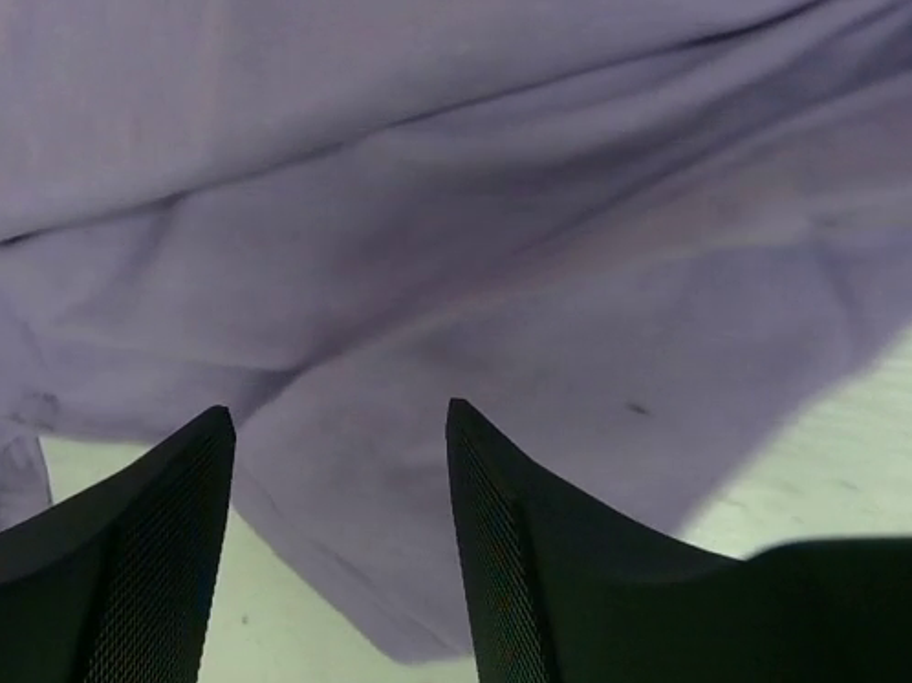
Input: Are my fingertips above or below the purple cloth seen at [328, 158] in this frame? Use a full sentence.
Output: In the frame, the fingertips are below the purple cloth seen at [328, 158].
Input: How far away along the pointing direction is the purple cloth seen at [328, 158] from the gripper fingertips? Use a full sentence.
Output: In the pointing direction, the distance still to close between the jaws and the purple cloth seen at [328, 158] is 90mm.
